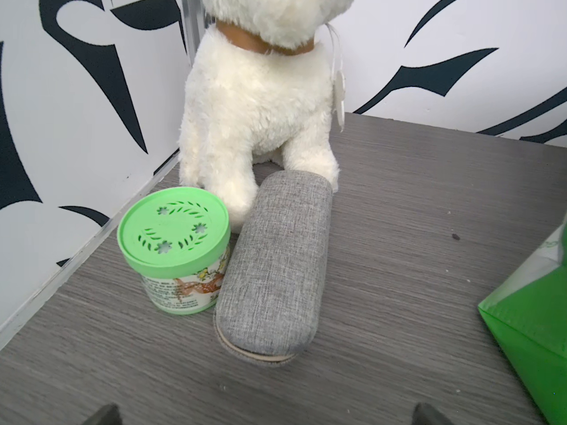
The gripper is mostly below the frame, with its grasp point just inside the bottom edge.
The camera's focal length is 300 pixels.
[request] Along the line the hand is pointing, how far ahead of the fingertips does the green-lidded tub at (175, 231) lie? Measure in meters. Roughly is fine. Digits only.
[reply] 0.10
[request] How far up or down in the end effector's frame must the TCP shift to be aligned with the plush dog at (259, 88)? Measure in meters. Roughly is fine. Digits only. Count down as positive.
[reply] -0.09
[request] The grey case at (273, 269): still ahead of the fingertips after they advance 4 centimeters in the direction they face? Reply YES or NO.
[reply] YES.
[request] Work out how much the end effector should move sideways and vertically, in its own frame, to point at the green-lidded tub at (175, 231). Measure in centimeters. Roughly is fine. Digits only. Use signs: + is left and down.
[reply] 5, -2
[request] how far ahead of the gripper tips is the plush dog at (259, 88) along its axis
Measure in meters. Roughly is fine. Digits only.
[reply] 0.16
